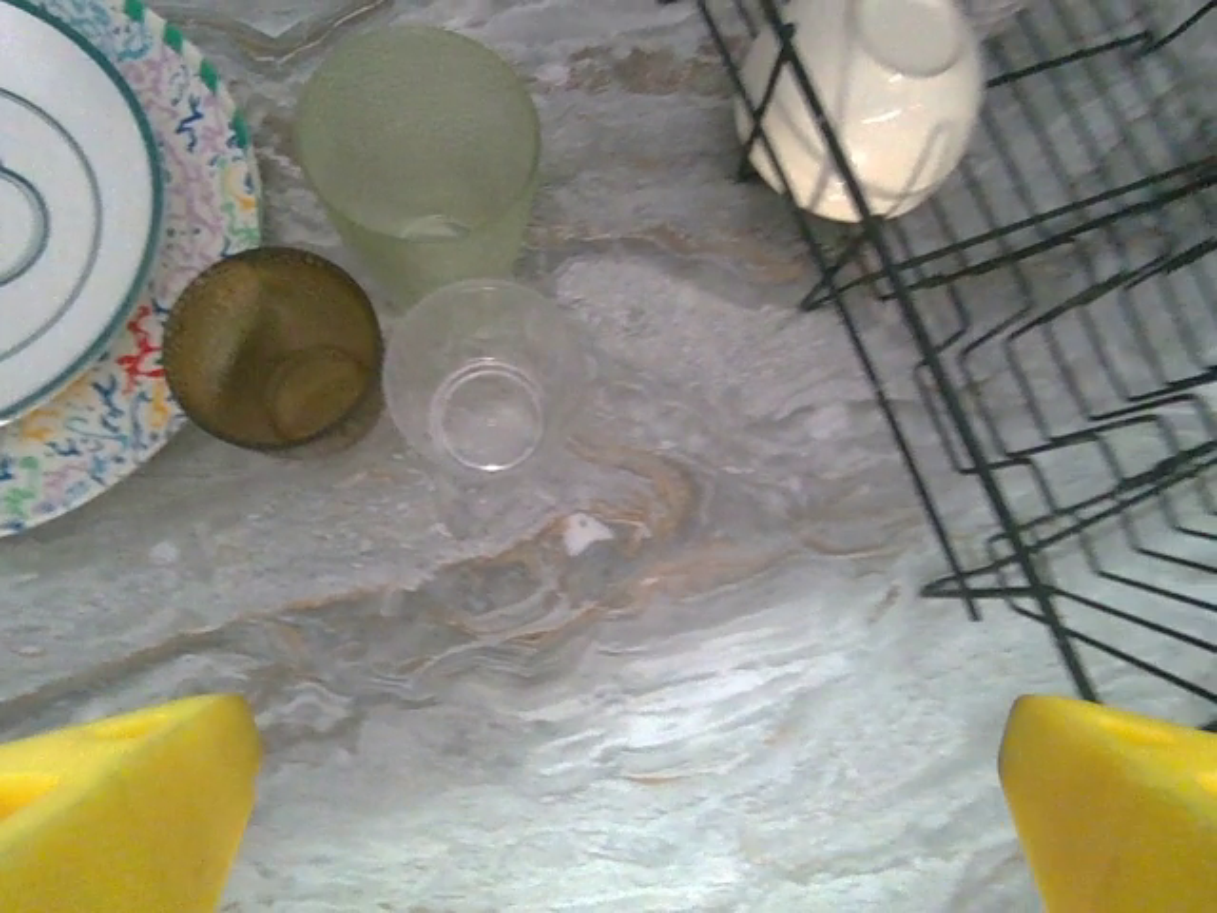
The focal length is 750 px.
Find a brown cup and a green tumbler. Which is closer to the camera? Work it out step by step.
Brown cup: at (272, 347), depth ≈ 32.0 cm
Green tumbler: at (421, 155), depth ≈ 24.2 cm
Comparison: 24.2 < 32.0
Closer: green tumbler
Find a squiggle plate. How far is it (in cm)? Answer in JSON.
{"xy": [200, 172], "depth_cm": 32.6}
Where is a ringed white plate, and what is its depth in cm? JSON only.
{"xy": [57, 191], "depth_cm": 31.1}
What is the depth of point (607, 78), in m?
0.38
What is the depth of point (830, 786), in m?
0.34
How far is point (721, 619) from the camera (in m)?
0.34
